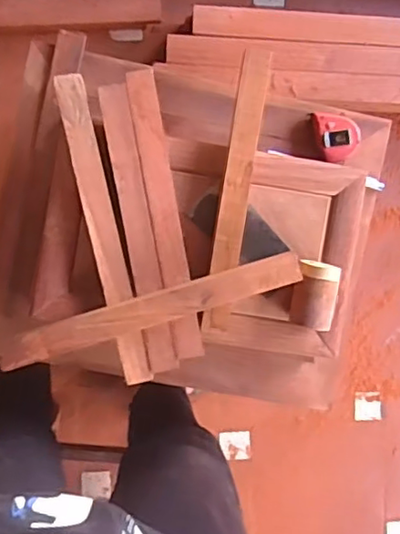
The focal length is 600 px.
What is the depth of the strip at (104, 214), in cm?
67.9
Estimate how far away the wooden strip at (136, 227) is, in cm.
67.9
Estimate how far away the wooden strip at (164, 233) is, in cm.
68.5
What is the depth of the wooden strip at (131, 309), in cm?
65.6
